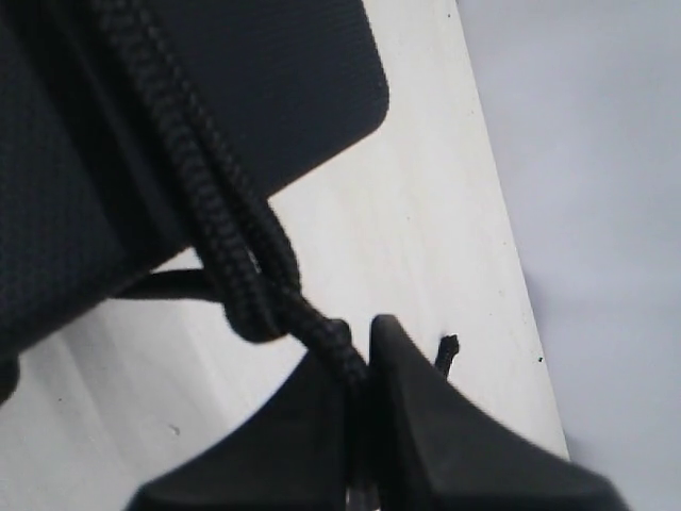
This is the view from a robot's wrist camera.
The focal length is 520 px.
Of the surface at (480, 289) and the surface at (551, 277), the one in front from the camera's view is the surface at (480, 289).
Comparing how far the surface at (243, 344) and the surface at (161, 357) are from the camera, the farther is the surface at (243, 344).
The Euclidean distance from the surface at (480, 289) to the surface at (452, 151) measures 9.6 centimeters.
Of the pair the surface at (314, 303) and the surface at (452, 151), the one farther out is the surface at (452, 151).
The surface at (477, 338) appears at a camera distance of 34.8 centimeters.
